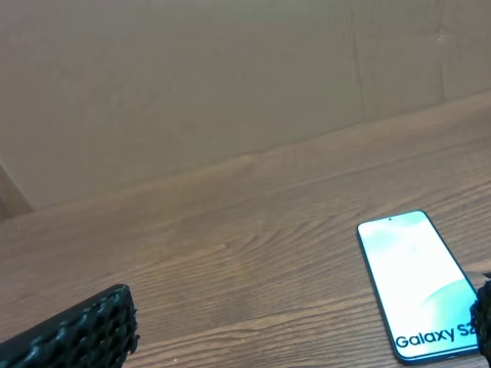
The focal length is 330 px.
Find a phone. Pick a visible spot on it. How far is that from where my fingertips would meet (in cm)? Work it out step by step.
Where the fingertips would meet: pixel (291, 302), depth ~ 9.5 cm
Phone: pixel (425, 290), depth ~ 27.4 cm
Ahead = object depth - fingertip depth = 27.4 - 9.5 = 17.9 cm
Right of the fingertips ~ 10.8 cm
Down from the fingertips ~ 5.4 cm
Straight-line distance = sqrt(ahead**2 + right**2 + down**2) = sqrt(17.9**2 + 10.8**2 + 5.4**2) = 21.6 cm
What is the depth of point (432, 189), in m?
0.399
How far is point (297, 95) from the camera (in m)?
0.589
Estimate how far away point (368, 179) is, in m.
0.453
